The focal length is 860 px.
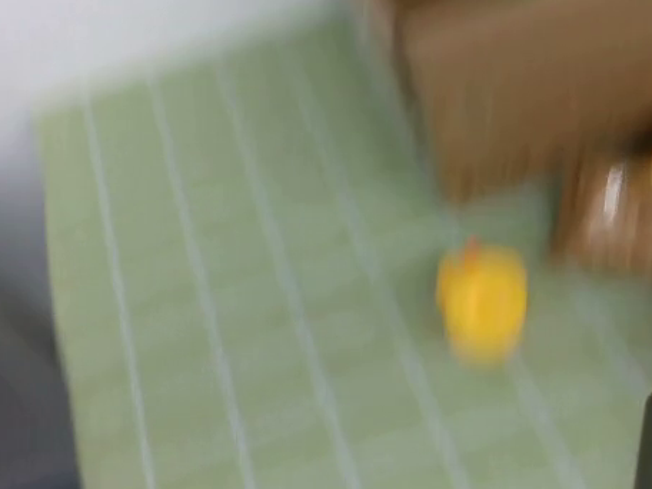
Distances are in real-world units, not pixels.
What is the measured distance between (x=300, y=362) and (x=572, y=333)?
0.460 ft

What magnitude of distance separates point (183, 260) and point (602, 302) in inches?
9.34

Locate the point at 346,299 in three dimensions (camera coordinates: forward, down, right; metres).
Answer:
(0.470, 0.030, 0.011)

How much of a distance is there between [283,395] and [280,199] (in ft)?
0.420

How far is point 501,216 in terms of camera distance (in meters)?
0.476

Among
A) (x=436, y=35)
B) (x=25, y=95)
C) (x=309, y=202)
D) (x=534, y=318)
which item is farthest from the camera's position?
(x=25, y=95)

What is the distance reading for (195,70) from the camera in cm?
60.2

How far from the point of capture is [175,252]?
51.6cm

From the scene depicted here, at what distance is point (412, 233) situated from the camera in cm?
48.4

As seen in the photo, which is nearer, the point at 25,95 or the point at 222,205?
the point at 222,205

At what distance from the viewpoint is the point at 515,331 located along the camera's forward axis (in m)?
0.429

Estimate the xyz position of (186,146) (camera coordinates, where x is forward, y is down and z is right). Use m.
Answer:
(0.562, -0.063, -0.090)

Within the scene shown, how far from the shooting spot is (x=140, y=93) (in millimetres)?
600

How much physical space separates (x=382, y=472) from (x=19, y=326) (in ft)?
1.397

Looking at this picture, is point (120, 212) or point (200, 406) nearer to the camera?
point (200, 406)

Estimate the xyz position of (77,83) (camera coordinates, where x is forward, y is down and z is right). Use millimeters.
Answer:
(619, -113, -174)

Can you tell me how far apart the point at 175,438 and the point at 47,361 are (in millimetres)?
367

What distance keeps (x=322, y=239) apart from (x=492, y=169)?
0.106 m

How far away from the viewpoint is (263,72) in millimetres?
586

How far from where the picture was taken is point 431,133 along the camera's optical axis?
1.411 feet

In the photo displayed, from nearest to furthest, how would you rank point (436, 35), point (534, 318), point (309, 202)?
point (436, 35) < point (534, 318) < point (309, 202)

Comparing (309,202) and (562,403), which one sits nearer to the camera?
(562,403)

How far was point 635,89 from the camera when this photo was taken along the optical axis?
1.399 ft
